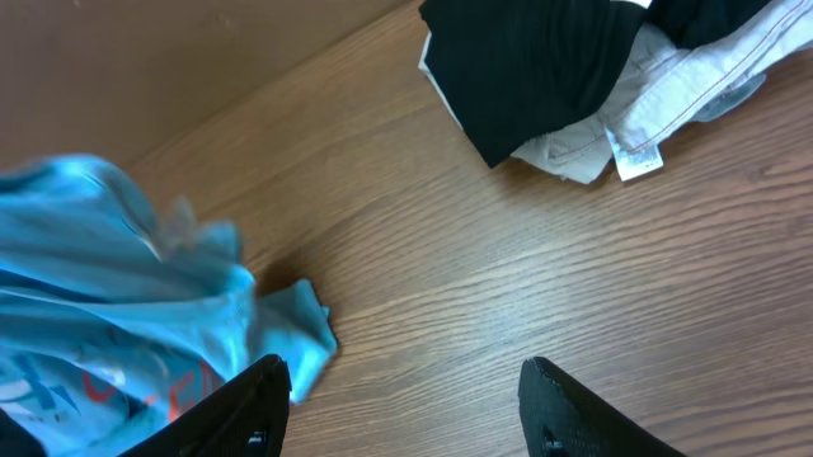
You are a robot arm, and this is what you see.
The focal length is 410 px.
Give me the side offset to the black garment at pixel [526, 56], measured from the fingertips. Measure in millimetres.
93mm to the right
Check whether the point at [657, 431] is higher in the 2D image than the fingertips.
no
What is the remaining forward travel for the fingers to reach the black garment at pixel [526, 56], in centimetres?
27.0cm
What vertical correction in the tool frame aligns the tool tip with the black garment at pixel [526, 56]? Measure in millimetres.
59mm up
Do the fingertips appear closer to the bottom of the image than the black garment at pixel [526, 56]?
yes
